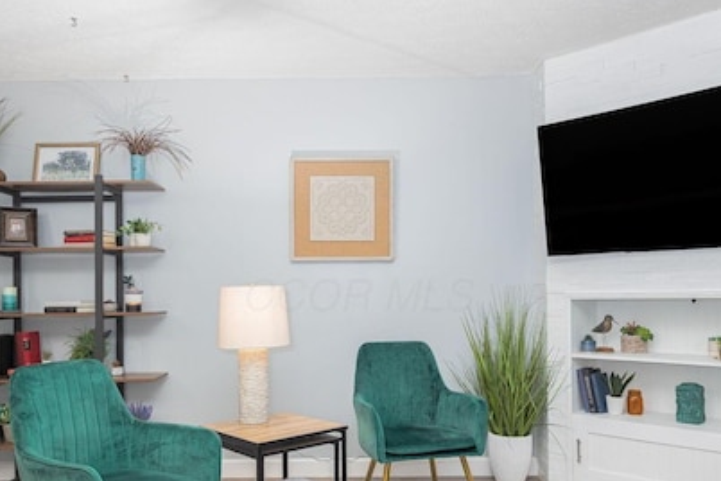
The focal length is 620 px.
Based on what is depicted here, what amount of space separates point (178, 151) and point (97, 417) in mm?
2119

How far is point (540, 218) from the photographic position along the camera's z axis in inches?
156

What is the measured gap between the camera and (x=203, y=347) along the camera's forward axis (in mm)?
4018

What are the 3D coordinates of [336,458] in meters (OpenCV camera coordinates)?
(-0.11, 0.98, 2.73)

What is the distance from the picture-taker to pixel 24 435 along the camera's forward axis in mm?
2156

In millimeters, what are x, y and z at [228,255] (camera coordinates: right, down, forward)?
(-862, 105, 4066)

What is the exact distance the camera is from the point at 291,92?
13.7 ft

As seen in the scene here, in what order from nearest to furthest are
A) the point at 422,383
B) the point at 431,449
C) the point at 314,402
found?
1. the point at 431,449
2. the point at 422,383
3. the point at 314,402

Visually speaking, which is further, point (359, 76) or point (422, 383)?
point (359, 76)

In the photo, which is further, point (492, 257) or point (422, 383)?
point (492, 257)

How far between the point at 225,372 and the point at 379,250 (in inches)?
50.6

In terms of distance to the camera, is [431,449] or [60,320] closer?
[431,449]

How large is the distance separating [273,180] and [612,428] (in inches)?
101

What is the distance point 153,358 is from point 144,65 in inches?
72.6

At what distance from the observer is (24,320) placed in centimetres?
402

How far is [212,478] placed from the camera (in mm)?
2287

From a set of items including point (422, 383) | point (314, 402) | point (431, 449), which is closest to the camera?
point (431, 449)

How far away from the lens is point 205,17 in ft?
10.8

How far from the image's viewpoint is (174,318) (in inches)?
159

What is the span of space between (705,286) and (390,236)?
1.82 metres

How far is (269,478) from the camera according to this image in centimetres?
374

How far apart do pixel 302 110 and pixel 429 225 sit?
1123 mm

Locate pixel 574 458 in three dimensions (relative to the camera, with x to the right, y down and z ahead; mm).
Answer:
(1256, 1279, 3553)
